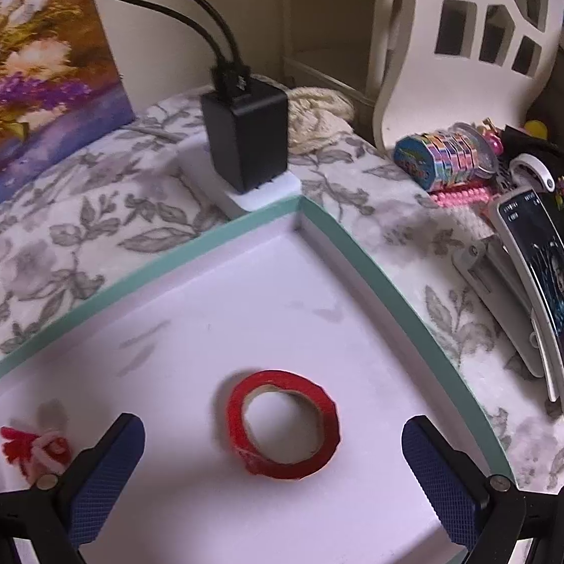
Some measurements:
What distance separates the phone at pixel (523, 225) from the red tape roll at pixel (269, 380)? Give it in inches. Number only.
7.3

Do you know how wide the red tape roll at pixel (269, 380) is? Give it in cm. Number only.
5.3

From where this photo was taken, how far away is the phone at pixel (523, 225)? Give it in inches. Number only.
5.5

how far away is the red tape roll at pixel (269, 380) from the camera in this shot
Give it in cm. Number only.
15.1

